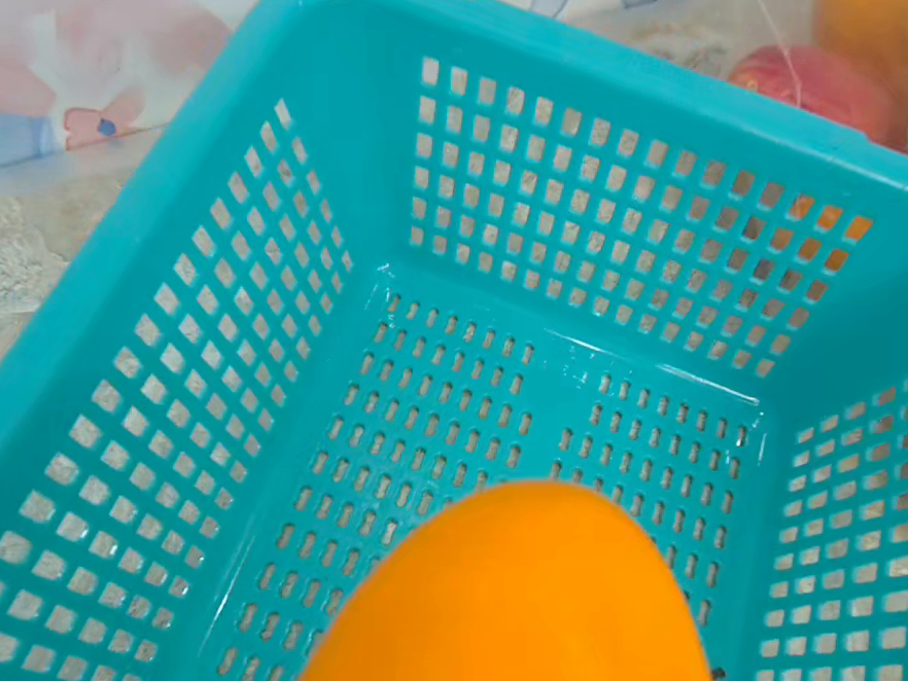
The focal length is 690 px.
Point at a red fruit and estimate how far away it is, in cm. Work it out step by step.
Pixel: (811, 88)
Edge pixels: (750, 55), (898, 117)
Size in pixels = √((898 - 750)² + (117 - 55)²) = 160 px
Physical size ≈ 6.3 cm
Depth = focal length · physical size / size in pixels = 690 · 6.3 / 160 = 27.2 cm
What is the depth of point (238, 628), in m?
0.25
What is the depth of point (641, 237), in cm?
26.9
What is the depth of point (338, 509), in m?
0.27
